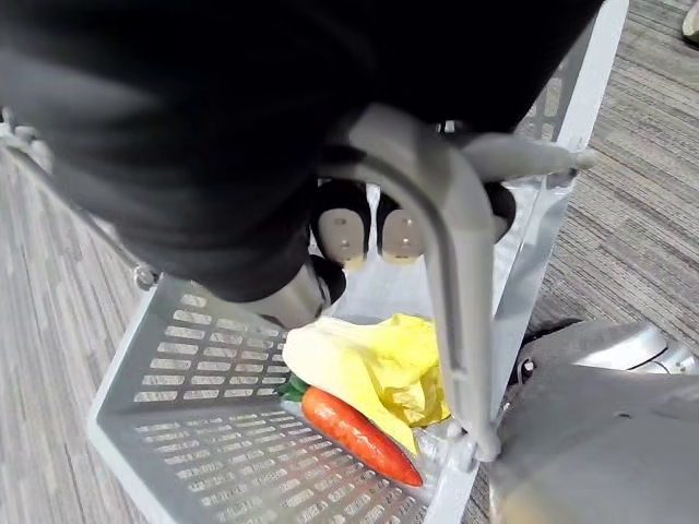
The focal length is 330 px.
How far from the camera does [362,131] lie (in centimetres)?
6.1

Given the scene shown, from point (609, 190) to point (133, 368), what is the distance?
72.3 centimetres

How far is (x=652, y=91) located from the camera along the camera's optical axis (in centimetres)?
56.7

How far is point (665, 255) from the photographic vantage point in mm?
506

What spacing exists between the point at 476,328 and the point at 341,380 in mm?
271

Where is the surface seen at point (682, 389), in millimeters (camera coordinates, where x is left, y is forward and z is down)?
(-165, 156, 56)

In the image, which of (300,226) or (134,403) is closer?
(300,226)

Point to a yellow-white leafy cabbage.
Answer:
(362,366)

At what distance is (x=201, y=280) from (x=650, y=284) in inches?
26.21

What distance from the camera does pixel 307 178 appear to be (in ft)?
0.221

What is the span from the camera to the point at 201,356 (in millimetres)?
330

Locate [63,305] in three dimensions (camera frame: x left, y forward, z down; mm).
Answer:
(769, 914, 85)

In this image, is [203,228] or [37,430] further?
[37,430]

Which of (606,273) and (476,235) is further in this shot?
(606,273)

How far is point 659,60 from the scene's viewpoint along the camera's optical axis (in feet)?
1.885

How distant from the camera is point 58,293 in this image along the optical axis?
931 millimetres

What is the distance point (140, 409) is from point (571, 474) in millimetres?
315

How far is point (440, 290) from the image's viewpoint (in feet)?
0.250

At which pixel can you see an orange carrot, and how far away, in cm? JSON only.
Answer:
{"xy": [357, 435], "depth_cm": 34.0}
